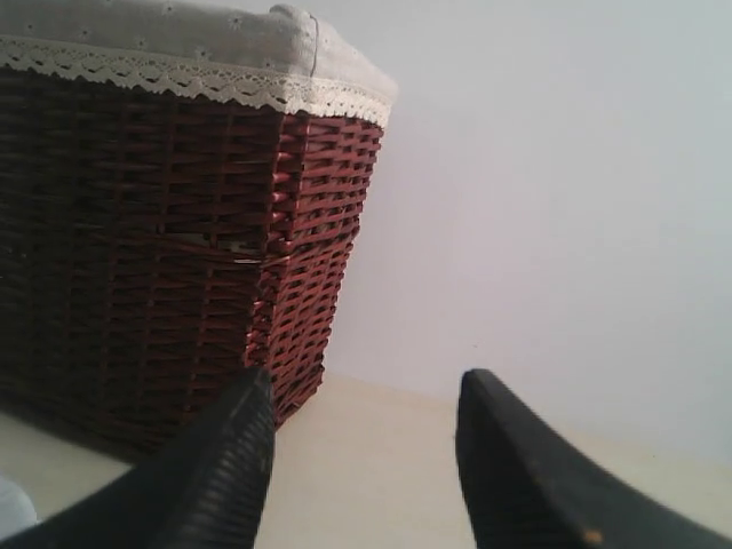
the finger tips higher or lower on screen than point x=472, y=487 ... higher
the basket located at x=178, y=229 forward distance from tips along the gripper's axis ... 11.6 in
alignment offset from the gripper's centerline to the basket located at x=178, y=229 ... left: 5.2 in, then down: 2.2 in
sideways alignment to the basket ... left: 5.2 in
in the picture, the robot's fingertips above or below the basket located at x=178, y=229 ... below
